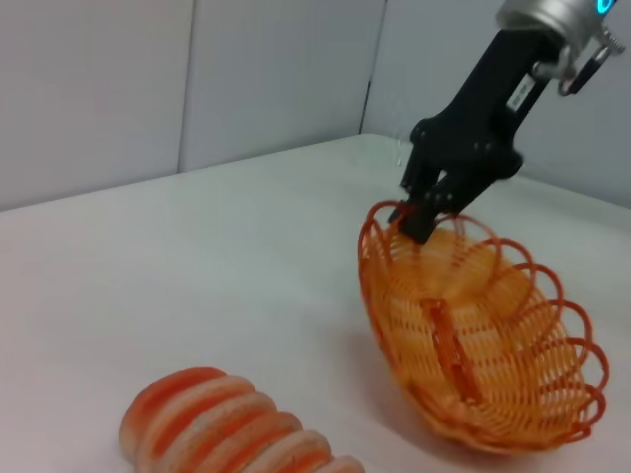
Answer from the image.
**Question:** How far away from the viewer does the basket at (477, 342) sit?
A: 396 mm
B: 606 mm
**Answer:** A

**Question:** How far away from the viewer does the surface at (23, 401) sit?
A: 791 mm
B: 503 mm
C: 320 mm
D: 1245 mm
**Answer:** C

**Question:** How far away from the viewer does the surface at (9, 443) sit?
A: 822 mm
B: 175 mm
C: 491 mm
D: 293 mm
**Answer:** D

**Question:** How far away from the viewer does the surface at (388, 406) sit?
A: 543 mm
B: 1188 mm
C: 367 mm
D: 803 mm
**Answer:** C

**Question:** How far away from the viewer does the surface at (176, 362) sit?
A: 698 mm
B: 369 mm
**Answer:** B

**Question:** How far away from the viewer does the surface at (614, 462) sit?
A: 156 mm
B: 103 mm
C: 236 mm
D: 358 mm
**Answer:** D

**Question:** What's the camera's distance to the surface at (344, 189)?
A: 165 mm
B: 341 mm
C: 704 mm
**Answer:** C

